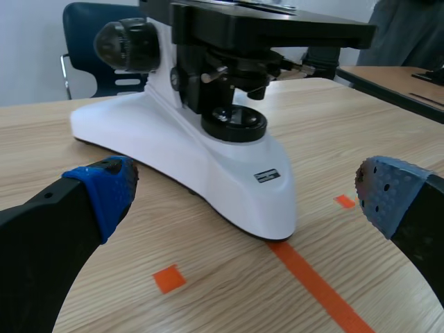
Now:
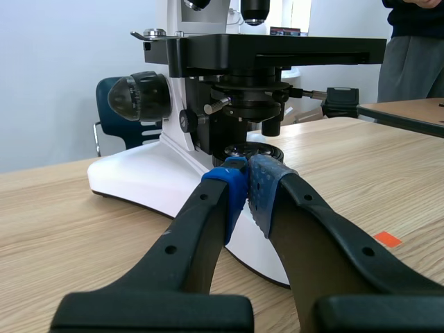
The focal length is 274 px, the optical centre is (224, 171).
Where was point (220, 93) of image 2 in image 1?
[217, 60]
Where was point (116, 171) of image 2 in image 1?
[101, 121]
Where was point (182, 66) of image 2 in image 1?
[185, 34]
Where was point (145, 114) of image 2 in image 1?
[133, 65]
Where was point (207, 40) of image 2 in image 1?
[215, 19]
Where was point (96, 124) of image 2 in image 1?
[63, 56]
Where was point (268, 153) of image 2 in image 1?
[254, 120]
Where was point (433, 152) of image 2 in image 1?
[398, 124]
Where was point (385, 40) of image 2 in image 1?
[376, 26]
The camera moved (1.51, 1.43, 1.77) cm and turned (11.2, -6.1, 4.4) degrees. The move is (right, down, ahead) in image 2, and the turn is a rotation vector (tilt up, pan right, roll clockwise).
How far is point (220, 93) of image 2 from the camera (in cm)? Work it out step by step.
In image 1: (217, 60)
Lens distortion: small
Corrected for the turn = (217, 60) rotated by (-11.2, 6.1, -4.4) degrees = (240, 118)
Parallax in y = 118 - 93 = 25 px
Pixels from centre = 118 - 171 = -53 px
Depth = (focal length · move down - pixels from centre · move ahead) / parallax = (274 · 1.43 - (-53) · 1.77) / 25 = (391.82 - (-93.81)) / 25 = 485.63 / 25 = 19.4 cm
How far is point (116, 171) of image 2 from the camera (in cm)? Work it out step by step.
In image 1: (101, 121)
Lens distortion: small
Corrected for the turn = (101, 121) rotated by (-11.2, 6.1, -4.4) degrees = (135, 184)
Parallax in x = 135 - 116 = 19 px
Pixels from centre = 135 - 224 = -89 px
Depth = (focal length · move right - pixels from centre · move ahead) / parallax = (274 · 1.51 - (-89) · 1.77) / 19 = (413.74 - (-157.53)) / 19 = 571.27 / 19 = 30.1 cm
